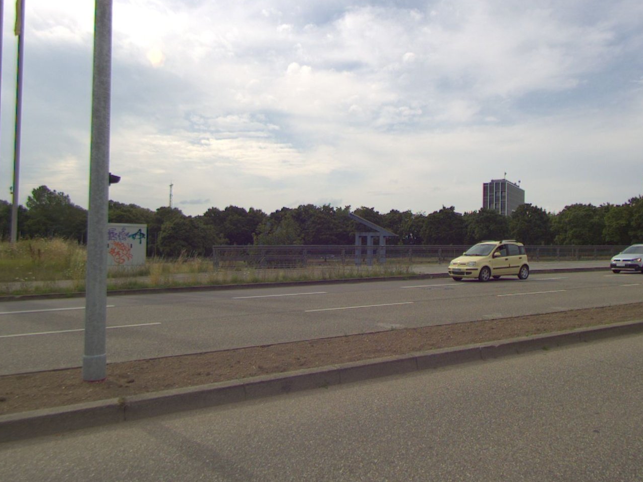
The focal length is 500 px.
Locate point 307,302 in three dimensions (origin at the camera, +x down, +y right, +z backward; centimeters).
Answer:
(136, -32, -1139)

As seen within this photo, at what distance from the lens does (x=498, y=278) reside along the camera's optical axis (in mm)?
18281

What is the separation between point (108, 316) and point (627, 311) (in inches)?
370

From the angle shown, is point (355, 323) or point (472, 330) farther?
point (355, 323)

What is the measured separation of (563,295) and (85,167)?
38.1 ft

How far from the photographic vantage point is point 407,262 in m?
21.6

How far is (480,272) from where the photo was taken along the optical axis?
19.5m

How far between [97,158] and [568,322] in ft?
21.7

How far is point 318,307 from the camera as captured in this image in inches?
416

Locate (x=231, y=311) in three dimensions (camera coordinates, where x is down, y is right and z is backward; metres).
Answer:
(1.35, -1.79, -9.93)

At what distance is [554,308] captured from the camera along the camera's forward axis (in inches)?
355

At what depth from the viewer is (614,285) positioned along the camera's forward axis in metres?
14.8

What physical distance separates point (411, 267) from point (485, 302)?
10.7 m

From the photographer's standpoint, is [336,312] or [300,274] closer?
[336,312]

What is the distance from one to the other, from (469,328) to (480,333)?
263 millimetres

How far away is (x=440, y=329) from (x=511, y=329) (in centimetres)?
101

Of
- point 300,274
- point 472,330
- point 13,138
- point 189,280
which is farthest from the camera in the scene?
point 13,138

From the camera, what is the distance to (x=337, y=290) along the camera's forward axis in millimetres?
14545

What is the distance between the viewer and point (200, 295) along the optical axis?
1366 cm

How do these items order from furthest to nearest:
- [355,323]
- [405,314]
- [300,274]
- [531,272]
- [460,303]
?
[531,272] → [300,274] → [460,303] → [405,314] → [355,323]

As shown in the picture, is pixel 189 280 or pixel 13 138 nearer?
pixel 189 280

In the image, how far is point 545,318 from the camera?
24.9 ft

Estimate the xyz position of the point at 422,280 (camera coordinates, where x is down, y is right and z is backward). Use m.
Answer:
(1.37, 3.62, -17.81)
